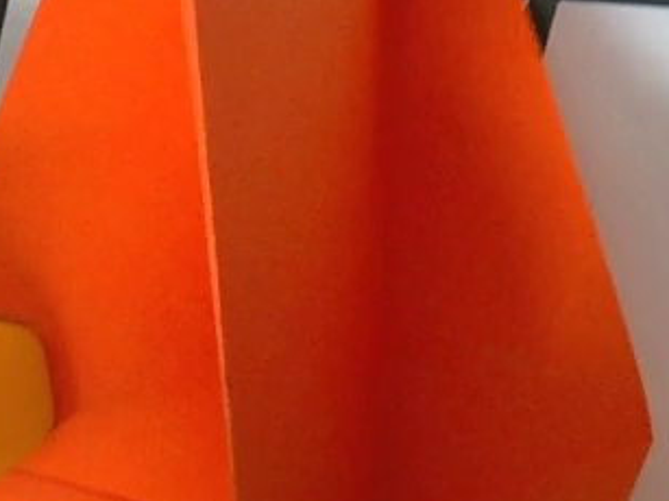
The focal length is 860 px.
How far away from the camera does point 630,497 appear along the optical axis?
108 millimetres

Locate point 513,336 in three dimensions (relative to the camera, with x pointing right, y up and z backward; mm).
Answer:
(22, -11, -108)

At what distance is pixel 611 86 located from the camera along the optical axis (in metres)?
0.118

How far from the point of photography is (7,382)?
0.108m

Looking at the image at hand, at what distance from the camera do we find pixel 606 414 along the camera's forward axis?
0.106 meters

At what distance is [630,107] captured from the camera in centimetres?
11.6

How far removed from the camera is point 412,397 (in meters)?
0.111

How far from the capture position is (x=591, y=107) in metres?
0.118

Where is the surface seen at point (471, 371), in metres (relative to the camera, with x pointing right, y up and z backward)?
(0.017, -0.015, -0.109)

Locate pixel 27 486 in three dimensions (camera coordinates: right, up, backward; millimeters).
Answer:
(-49, -37, -129)

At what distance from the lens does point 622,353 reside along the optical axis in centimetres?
10.7

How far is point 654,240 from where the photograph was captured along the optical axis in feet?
0.369
